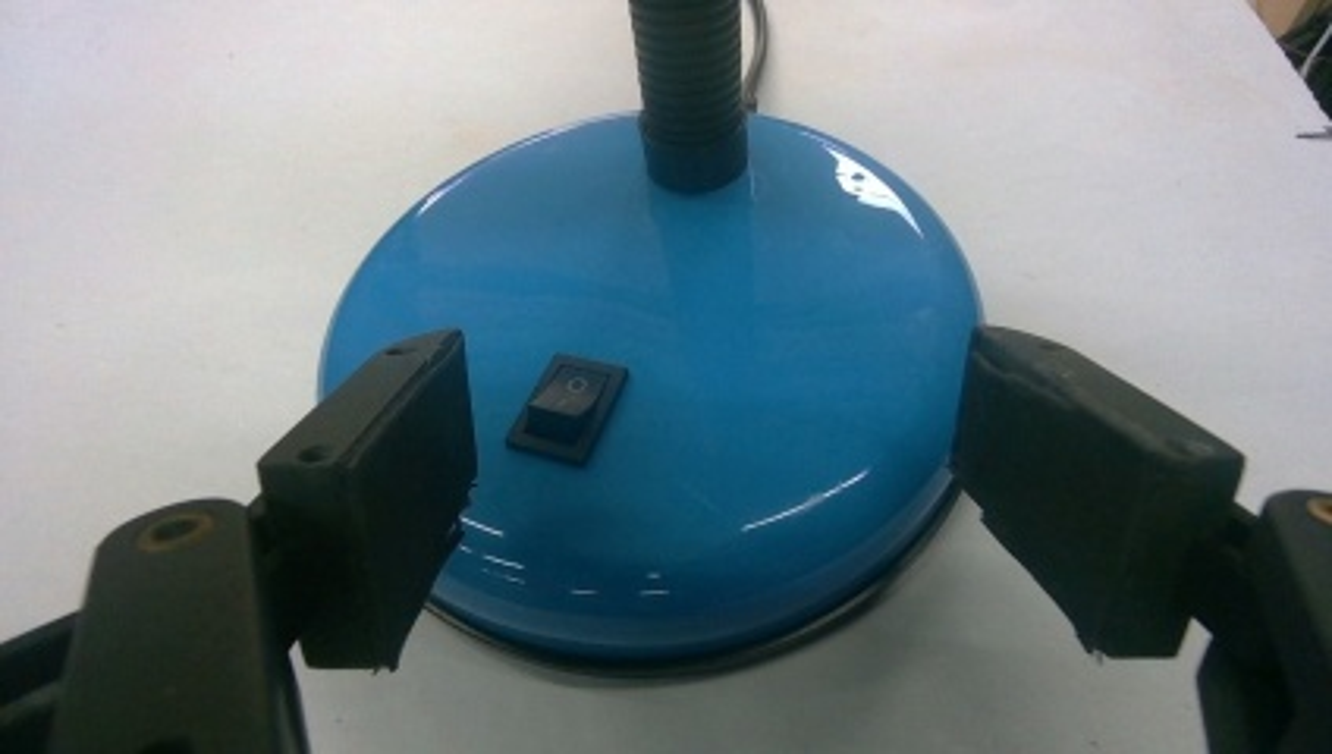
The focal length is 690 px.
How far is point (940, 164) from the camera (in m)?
0.196
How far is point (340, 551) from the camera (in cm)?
6.9
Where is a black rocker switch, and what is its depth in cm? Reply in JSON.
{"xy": [557, 428], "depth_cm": 11.7}
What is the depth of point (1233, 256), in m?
0.165
